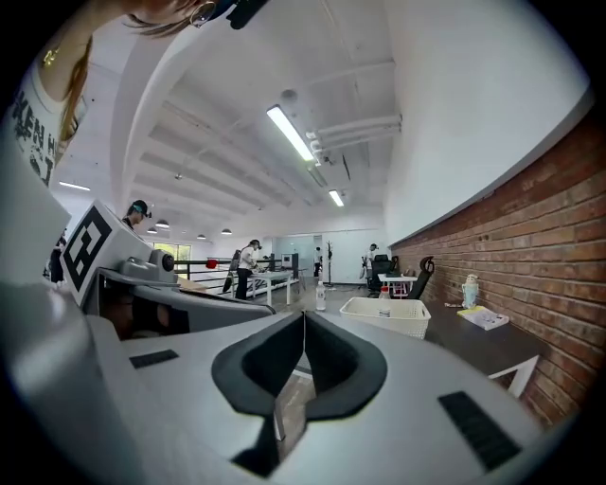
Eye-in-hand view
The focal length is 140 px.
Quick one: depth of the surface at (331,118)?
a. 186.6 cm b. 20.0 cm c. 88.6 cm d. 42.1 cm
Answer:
a.
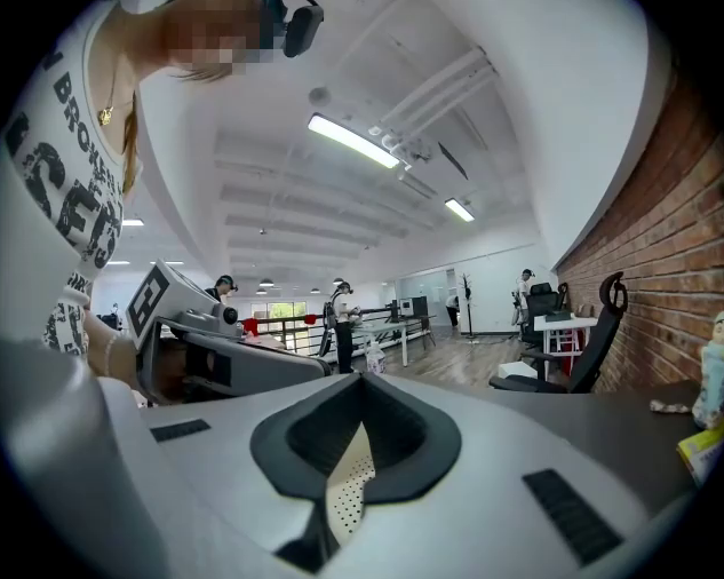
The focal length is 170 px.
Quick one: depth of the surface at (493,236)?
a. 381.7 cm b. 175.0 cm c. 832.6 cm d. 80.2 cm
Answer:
a.
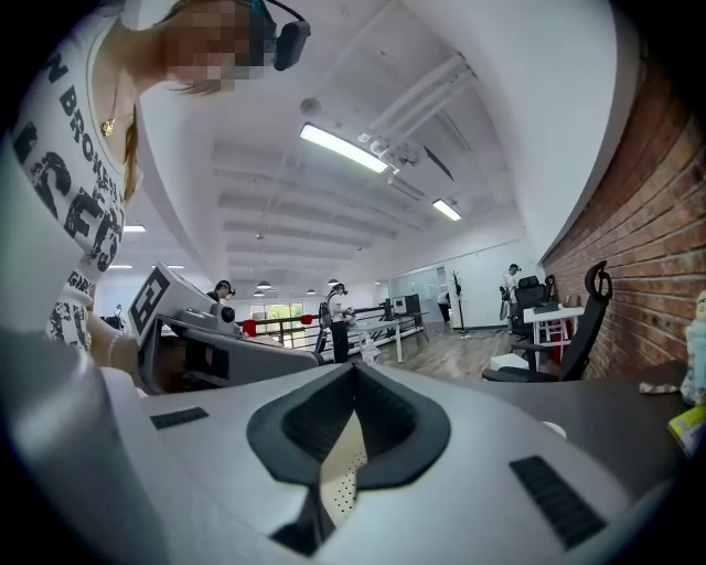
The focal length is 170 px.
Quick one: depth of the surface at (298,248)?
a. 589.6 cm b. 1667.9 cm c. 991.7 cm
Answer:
a.
